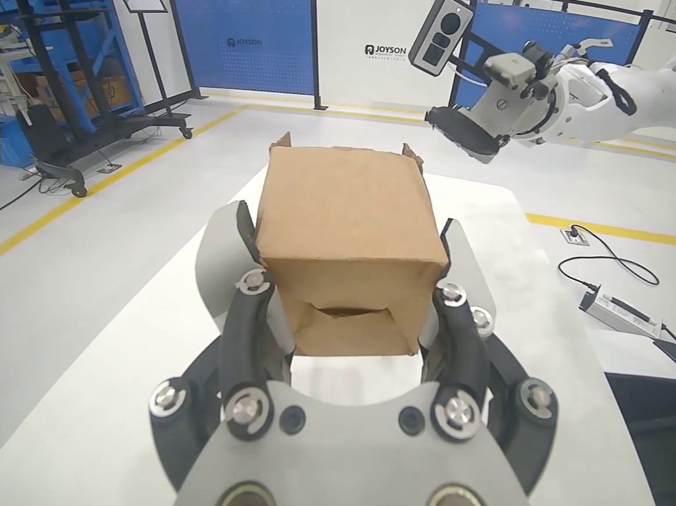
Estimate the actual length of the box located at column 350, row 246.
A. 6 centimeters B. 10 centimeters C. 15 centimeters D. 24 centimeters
B
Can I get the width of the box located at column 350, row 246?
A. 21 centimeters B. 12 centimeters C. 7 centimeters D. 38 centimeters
C
